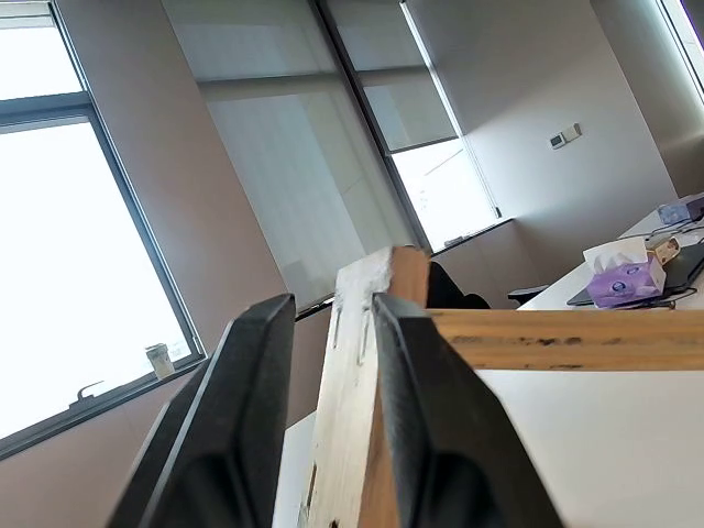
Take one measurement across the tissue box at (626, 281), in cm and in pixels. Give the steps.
Physical size ~ 8.0 cm
Endpoints: (620, 264), (633, 302)
Size in the image = sqrt((633 - 620)**2 + (302 - 264)**2) = 40 px
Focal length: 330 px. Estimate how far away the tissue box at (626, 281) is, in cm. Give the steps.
Distance = focal length * physical size / size in the image = 330 * 8.0 / 40 = 66.0 cm
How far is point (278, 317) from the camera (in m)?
0.079
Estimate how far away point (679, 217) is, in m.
1.068
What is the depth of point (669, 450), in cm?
34.1
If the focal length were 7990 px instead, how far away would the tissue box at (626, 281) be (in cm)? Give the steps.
Distance = focal length * physical size / size in the image = 7990 * 8.0 / 40 = 1598.0 cm
